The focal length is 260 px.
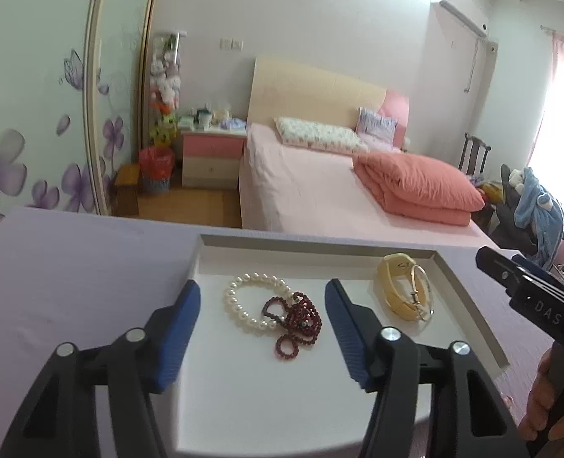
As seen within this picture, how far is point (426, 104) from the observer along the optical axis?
2.126m

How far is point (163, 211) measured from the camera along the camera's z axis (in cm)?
154.3

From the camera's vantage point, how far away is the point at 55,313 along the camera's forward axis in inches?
6.31

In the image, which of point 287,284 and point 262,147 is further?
point 262,147

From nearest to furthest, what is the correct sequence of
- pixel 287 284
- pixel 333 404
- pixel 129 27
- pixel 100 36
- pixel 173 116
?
pixel 333 404, pixel 287 284, pixel 100 36, pixel 129 27, pixel 173 116

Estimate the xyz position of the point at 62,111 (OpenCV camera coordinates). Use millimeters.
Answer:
(-936, -505, 707)

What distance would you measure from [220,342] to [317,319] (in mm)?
90

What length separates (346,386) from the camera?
0.599 feet

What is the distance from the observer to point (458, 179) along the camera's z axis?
1175 mm

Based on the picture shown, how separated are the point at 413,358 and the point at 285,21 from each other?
2.214m

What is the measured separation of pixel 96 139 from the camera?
1028 mm

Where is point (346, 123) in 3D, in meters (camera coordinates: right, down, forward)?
(0.568, -0.911, 2.050)

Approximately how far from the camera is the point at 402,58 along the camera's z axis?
1.814m

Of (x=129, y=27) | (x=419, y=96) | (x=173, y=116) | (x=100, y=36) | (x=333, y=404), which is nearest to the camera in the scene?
(x=333, y=404)

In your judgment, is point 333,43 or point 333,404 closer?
point 333,404

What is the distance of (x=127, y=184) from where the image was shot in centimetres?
133.2

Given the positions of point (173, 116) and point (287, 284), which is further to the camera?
point (173, 116)

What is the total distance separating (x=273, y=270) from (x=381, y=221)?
942 millimetres

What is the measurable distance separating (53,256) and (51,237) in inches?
1.61

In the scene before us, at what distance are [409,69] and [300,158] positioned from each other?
5.355ft

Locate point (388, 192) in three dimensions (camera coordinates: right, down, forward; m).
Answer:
(0.529, -0.177, 1.189)

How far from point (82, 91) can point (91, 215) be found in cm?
108.8

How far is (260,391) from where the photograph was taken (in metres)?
0.168
